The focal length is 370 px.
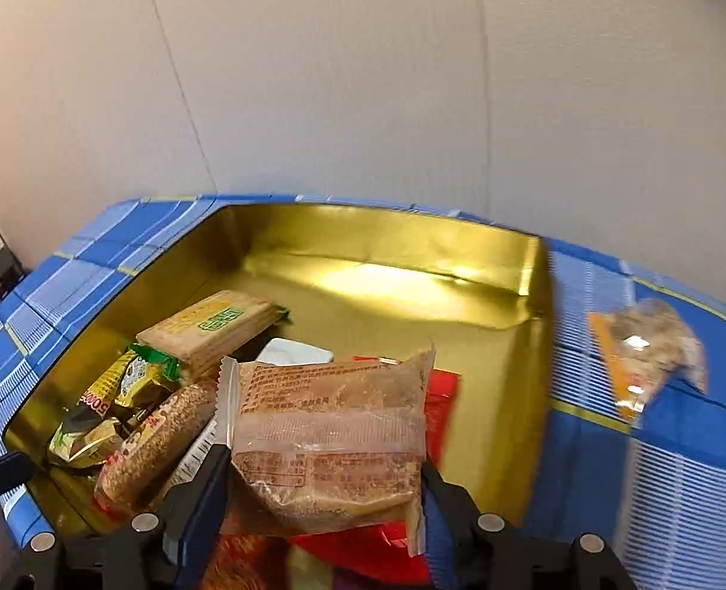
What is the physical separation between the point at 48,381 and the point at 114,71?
533 millimetres

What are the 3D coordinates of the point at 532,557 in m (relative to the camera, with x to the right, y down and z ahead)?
(0.039, 0.054, 0.058)

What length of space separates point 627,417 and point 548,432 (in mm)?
59

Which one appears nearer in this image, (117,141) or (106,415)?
(106,415)

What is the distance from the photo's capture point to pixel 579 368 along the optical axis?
200 mm

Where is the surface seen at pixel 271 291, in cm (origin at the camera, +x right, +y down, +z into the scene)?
(-7.3, -0.4, 28.9)

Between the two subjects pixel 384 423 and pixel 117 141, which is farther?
pixel 117 141

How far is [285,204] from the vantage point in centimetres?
29.9

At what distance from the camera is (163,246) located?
39.3 centimetres

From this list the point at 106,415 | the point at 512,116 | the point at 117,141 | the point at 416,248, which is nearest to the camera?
the point at 106,415

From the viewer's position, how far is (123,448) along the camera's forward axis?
0.15 m

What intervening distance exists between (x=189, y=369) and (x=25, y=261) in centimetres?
210.9

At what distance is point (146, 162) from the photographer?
530 mm

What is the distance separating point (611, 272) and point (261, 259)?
1.046ft

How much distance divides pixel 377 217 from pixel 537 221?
18.9 centimetres

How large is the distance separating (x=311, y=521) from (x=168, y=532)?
1.64 inches

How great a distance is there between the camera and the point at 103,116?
0.49 m

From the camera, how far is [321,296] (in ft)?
0.90

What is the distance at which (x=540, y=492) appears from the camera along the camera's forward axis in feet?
0.48

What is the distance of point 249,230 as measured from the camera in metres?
0.33

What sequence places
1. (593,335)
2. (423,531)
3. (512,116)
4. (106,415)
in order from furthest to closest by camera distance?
(512,116), (593,335), (106,415), (423,531)

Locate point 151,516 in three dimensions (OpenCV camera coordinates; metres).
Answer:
(-0.048, 0.050, 0.062)

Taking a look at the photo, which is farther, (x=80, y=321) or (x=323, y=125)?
(x=323, y=125)
